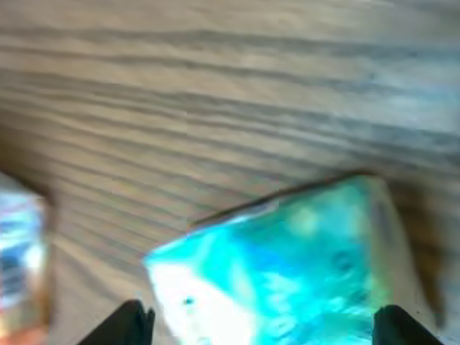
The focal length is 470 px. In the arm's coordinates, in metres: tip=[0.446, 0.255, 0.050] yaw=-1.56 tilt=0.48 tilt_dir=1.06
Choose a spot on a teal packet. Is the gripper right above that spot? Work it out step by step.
Teal packet: pixel (273, 282)
Where the gripper would land: (316, 276)
Gap right in the picture ≈ -0.010 m
Gap up in the picture ≈ -0.003 m
Picture right, in the arm's axes = (cos(yaw), sin(yaw)) = (cos(-1.56), sin(-1.56)) = (0.011, -1.000)
Picture up, in the arm's axes = (-sin(yaw), cos(yaw)) = (1.000, 0.011)
Move = gap right × picture right + gap up × picture up = -0.010 × (0.011, -1.000) + (-0.003) × (1.000, 0.011) = (-0.003, 0.010) m
New position = tip + move = (0.446, 0.255) + (-0.003, 0.010) = (0.443, 0.265) m
Length of the move = √((-0.003)² + 0.010²) = 0.010 m
Lined up (within 0.02 m)? 0.010 < 0.02, so yes
